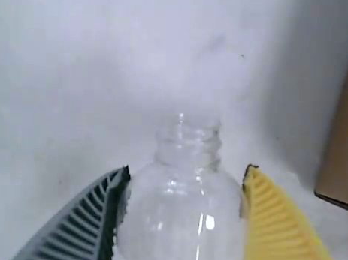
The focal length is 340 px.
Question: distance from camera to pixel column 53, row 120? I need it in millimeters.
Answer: 152 millimeters

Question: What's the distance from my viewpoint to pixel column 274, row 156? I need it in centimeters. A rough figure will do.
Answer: 16 centimeters

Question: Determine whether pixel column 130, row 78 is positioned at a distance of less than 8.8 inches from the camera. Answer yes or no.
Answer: yes

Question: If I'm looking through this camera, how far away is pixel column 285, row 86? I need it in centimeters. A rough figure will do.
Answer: 16 centimeters

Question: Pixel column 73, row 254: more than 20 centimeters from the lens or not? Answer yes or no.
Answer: no

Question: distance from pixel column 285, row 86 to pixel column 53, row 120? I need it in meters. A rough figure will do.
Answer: 0.11 meters

